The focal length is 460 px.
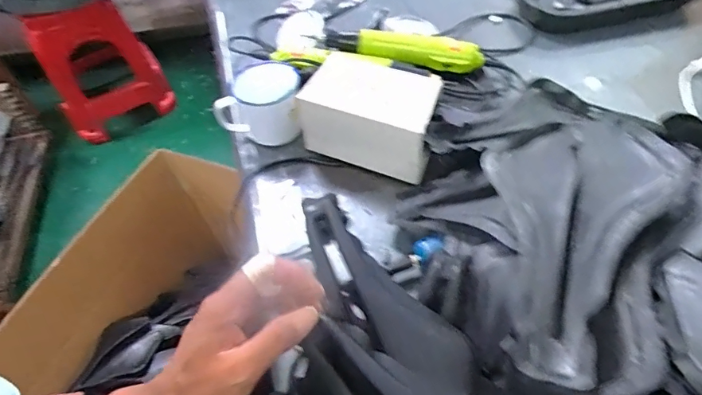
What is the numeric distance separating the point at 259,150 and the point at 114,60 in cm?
170.5

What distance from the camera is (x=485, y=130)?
1.720 feet

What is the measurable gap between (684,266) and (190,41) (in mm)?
2210

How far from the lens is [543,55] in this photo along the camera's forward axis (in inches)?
29.04

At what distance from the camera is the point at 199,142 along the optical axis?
73.67 inches

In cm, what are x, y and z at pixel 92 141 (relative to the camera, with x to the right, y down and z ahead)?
(-104.5, -22.7, 187.1)

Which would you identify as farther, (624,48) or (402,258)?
(624,48)

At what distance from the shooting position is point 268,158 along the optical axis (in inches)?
25.11

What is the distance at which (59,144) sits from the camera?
1803mm

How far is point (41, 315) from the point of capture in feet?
3.42

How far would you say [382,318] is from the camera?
37.3cm

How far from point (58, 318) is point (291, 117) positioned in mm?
827

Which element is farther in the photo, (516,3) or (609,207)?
(516,3)

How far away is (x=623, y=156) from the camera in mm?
388

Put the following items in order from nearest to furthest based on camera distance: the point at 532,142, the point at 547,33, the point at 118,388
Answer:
the point at 118,388
the point at 532,142
the point at 547,33

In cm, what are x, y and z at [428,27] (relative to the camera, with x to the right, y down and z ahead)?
(13.5, -29.5, 80.4)

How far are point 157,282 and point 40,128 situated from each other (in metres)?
1.05

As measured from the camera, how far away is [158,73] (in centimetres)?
206.9

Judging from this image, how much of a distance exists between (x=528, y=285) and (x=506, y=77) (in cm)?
41.0

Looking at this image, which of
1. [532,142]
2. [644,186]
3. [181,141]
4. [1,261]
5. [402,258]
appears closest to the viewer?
[644,186]

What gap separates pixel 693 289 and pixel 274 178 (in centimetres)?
44.5

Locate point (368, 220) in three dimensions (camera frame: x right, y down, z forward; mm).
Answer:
(20, 27, 550)
